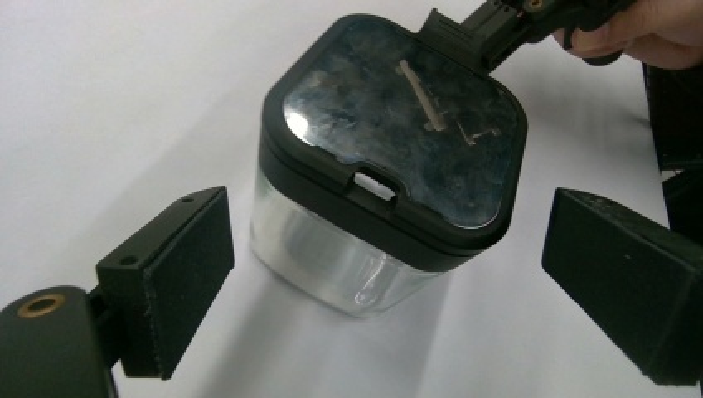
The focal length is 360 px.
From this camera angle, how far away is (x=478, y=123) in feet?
0.366

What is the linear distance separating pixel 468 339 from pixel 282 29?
22.3cm

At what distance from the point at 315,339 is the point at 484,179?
0.094m

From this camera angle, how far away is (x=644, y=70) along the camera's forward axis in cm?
38.0

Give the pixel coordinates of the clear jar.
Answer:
(349, 249)

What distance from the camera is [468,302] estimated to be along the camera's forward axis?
17.5 cm

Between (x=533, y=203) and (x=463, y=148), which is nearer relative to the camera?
(x=463, y=148)

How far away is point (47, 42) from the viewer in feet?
0.611

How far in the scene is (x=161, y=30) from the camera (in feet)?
0.701

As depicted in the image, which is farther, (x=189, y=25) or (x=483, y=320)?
(x=189, y=25)

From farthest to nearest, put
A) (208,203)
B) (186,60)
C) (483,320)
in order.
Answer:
(186,60) > (483,320) > (208,203)

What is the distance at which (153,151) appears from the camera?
17.0 centimetres

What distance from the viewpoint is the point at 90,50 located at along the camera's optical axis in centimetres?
19.1

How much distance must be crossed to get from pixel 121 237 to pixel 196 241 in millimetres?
89

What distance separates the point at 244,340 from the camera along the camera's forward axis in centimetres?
13.8

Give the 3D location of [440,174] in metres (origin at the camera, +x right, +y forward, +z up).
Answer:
(0.024, 0.096, 0.006)

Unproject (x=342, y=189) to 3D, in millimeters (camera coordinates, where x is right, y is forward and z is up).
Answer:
(-2, 89, 2)

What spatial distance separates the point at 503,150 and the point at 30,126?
0.645ft
